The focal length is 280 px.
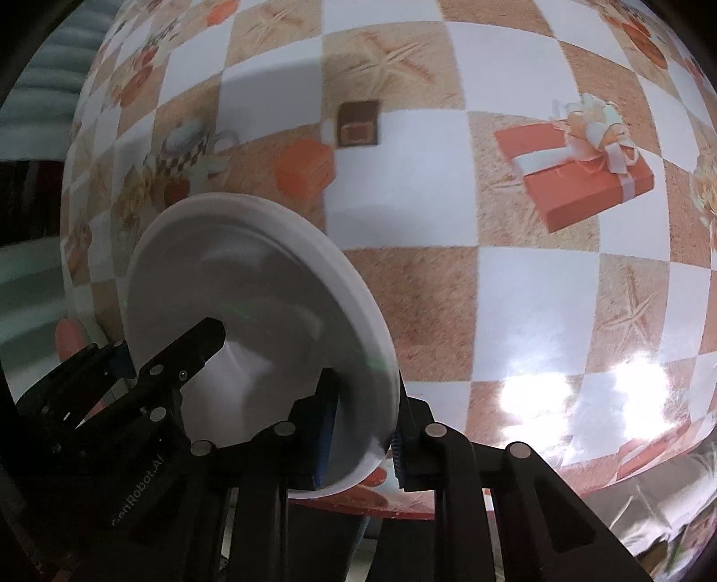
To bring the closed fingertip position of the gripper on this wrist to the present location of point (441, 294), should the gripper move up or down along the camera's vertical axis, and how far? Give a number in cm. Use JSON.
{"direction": "up", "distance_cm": 4.1}

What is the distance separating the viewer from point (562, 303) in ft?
0.398

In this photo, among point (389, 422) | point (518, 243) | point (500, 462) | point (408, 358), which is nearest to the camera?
point (500, 462)

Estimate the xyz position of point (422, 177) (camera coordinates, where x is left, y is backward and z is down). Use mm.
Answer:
(-32, -125, -63)

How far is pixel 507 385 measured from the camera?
0.139 meters

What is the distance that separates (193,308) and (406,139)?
13.7 cm

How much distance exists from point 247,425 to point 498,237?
0.540ft

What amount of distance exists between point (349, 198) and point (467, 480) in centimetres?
13.1

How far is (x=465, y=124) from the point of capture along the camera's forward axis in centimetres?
11.2

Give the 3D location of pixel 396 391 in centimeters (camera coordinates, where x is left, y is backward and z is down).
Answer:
(-1.2, -8.5, 2.8)

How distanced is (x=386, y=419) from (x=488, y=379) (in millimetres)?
84

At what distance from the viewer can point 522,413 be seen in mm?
140

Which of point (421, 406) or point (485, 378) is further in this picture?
point (485, 378)

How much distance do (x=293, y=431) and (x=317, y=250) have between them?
5.3 cm

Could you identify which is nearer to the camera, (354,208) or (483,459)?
(483,459)

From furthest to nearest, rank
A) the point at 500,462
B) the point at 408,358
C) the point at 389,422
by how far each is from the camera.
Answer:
1. the point at 408,358
2. the point at 389,422
3. the point at 500,462

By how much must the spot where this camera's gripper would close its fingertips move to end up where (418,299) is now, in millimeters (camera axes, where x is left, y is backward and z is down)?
(-29, -11, -39)

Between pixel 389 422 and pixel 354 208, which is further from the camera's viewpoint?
pixel 354 208

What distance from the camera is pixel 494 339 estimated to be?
0.444 ft

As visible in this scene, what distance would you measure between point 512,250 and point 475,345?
0.054 metres

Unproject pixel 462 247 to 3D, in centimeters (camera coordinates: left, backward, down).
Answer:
(-5.1, -12.9, -2.8)

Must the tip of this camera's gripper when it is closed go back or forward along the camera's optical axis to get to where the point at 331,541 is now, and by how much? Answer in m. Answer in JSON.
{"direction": "forward", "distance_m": 0.152}

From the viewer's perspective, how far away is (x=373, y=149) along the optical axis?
125 millimetres

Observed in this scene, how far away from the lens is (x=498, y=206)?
120 mm

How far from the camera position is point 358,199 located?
0.134 metres

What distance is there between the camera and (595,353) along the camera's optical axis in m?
0.121

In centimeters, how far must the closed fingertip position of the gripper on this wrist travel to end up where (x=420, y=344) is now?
3.9
